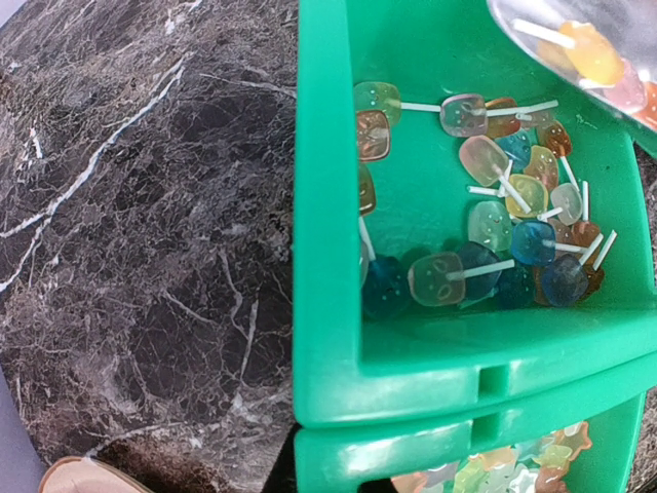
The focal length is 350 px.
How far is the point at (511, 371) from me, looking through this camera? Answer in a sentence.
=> Along the camera's viewing axis, the point at (511, 371) is 0.055 m out.
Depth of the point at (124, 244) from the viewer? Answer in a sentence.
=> Measured from the camera, the point at (124, 244) is 0.200 m away.
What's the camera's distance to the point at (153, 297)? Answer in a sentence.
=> The z-distance from the camera to the point at (153, 297) is 0.195 m.
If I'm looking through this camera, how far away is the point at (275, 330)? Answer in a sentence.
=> The z-distance from the camera to the point at (275, 330) is 0.184 m.
